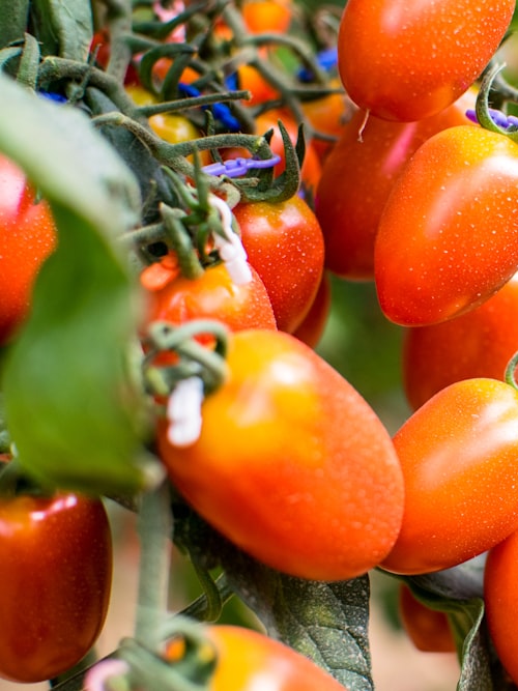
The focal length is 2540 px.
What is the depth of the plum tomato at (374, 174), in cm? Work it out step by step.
Edges: (473, 88), (352, 280)
Physical size: about 4.2 cm
Size in pixels = sqrt((473 - 352)^2 + (280 - 88)^2) = 227 px
Distance from the camera = focal length * physical size / size in pixels = 2540 * 4.2 / 227 = 47.0 cm
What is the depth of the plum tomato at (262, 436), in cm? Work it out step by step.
Edges: (151, 335), (379, 563)
Physical size: about 5.2 cm
Size in pixels = sqrt((379 - 151)^2 + (563 - 335)^2) = 322 px
Distance from the camera = focal length * physical size / size in pixels = 2540 * 5.2 / 322 = 41.0 cm
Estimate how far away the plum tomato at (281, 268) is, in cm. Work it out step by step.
Edges: (250, 202), (293, 332)
Physical size: about 2.4 cm
Size in pixels = sqrt((293 - 250)^2 + (332 - 202)^2) = 137 px
Distance from the camera = focal length * physical size / size in pixels = 2540 * 2.4 / 137 = 44.5 cm
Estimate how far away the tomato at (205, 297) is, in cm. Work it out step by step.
Edges: (149, 305), (275, 319)
Physical size: about 2.1 cm
Size in pixels = sqrt((275 - 149)^2 + (319 - 305)^2) = 127 px
Distance from the camera = focal length * physical size / size in pixels = 2540 * 2.1 / 127 = 42.0 cm
